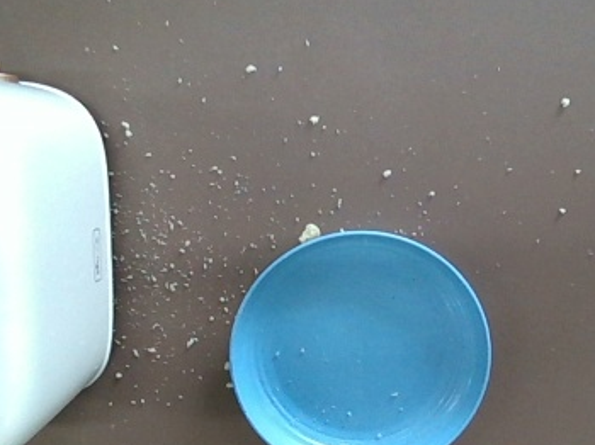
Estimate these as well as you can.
What's the range from the camera to the point at (x=524, y=84)? Reply in plain English.
Estimated at 48.3 centimeters.
Given 20 centimeters, is the point at (x=19, y=104) nearer the camera than that? True or false?
False
the depth at the point at (x=199, y=313)? Reply in plain English.
51.5 centimeters.
